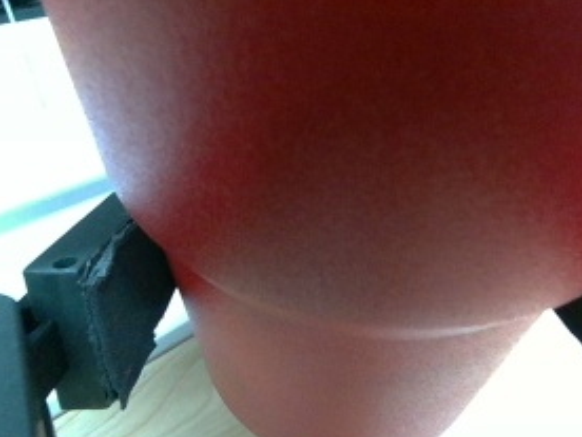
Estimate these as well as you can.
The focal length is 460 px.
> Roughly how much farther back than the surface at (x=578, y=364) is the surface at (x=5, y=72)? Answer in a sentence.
In this image, the surface at (x=5, y=72) is behind the surface at (x=578, y=364) by roughly 128 millimeters.
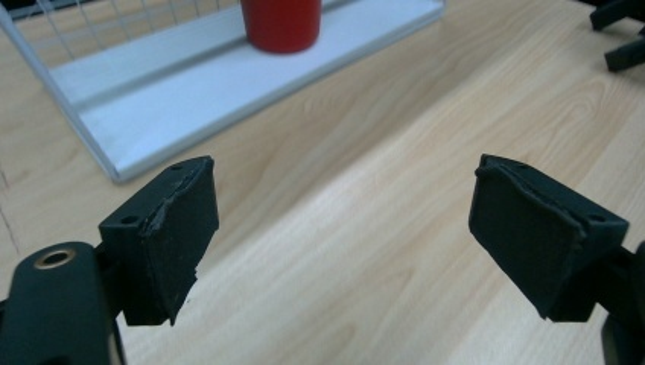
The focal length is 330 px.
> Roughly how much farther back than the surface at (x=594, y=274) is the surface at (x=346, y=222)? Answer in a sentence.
In this image, the surface at (x=346, y=222) is behind the surface at (x=594, y=274) by roughly 149 millimeters.
